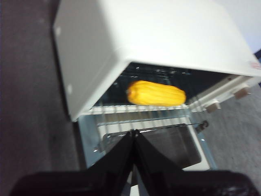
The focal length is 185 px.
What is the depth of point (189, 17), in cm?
30.0
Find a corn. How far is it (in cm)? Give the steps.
Position in the image: (155, 94)
Edges: (155, 105), (156, 83)
Size in pixels = √((156 − 155)² + (105 − 83)²) = 22 px
True size ≈ 3.6 cm
Depth = focal length × true size ÷ size in pixels = 185 × 3.6 ÷ 22 = 30.3 cm
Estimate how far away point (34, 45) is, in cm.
36.4
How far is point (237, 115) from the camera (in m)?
0.661
